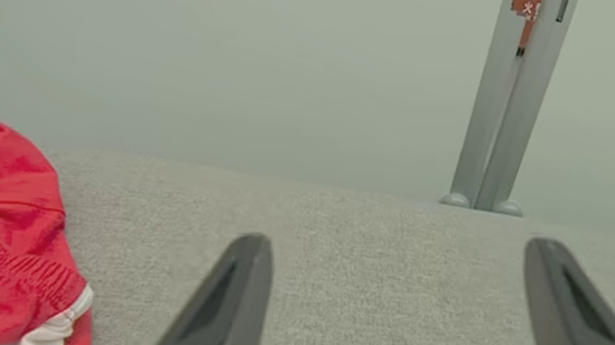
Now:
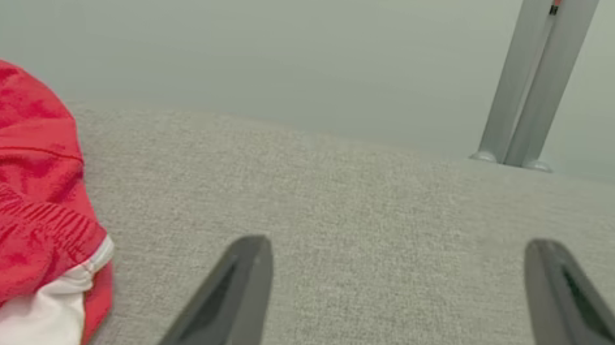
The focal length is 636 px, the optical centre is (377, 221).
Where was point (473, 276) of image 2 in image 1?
[433, 317]
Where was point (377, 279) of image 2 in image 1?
[342, 321]
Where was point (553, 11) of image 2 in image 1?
[516, 60]
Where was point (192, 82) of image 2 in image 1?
[172, 130]
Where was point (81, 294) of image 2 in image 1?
[62, 341]
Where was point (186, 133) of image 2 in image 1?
[164, 183]
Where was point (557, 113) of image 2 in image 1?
[524, 156]
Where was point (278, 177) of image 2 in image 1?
[251, 225]
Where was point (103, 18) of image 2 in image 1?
[86, 70]
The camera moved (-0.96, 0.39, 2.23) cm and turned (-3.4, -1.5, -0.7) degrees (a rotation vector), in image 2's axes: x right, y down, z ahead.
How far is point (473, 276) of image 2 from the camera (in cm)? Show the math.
In image 1: (433, 317)
Lens distortion: small
Corrected for the turn = (433, 317) rotated by (3.4, 1.5, 0.7) degrees = (448, 280)
Disparity in x = 448 − 473 = -25 px
Pixels from centre = 448 − 377 = 71 px
Depth = (focal length × move right − pixels from centre × move ahead) ÷ disparity = (636 × (-0.96) − 71 × 2.23) ÷ (-25) = (-610.56 − 158.33) ÷ (-25) = -768.89 ÷ (-25) = 30.8 cm
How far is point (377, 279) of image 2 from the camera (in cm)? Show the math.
In image 1: (342, 321)
Lens distortion: small
Corrected for the turn = (342, 321) rotated by (3.4, 1.5, 0.7) degrees = (358, 282)
Disparity in x = 358 − 377 = -19 px
Pixels from centre = 358 − 377 = -19 px
Depth = (focal length × move right − pixels from centre × move ahead) ÷ disparity = (636 × (-0.96) − (-19) × 2.23) ÷ (-19) = (-610.56 − (-42.37)) ÷ (-19) = -568.19 ÷ (-19) = 29.9 cm
